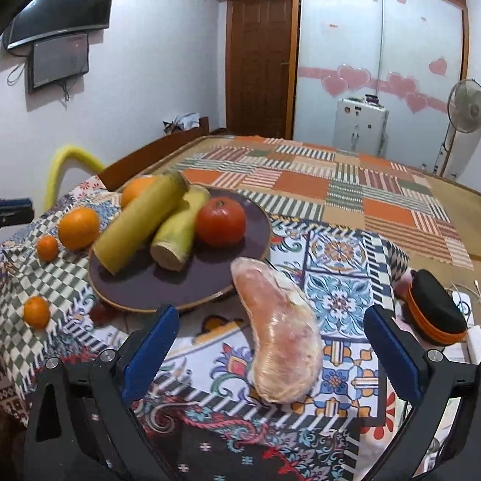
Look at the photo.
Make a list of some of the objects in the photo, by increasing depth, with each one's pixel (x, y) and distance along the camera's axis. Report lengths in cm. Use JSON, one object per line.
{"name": "peeled pomelo segment", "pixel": [287, 362], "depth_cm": 12.2}
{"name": "red tomato", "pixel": [101, 313], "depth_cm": 14.7}
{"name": "yellow-green sugarcane piece", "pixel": [115, 247], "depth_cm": 16.3}
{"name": "yellow-green sugarcane piece", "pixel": [171, 246], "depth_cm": 17.2}
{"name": "dark round plate", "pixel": [142, 286], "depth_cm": 17.4}
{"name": "red tomato", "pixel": [221, 222], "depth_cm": 19.2}
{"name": "orange fruit", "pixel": [136, 186], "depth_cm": 21.0}

